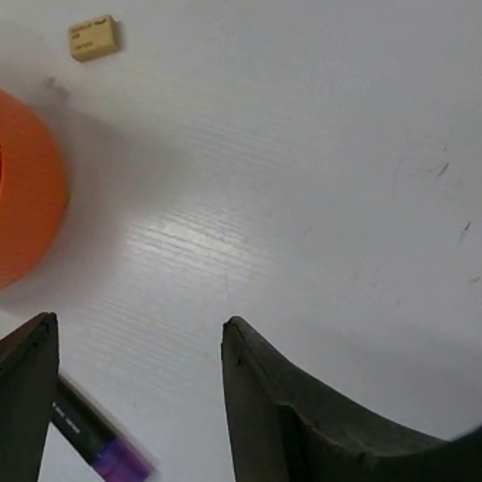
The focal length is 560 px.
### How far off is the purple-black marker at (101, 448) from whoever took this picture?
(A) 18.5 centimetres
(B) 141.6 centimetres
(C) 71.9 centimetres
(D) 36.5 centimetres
(D) 36.5 centimetres

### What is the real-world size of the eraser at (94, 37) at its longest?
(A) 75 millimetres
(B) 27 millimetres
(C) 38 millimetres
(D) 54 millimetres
(C) 38 millimetres

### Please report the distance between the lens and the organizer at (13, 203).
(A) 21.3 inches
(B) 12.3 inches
(B) 12.3 inches

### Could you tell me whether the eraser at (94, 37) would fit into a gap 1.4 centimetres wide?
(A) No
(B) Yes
(A) No

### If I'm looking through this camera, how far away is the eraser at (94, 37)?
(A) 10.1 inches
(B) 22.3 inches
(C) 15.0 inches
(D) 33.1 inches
(C) 15.0 inches

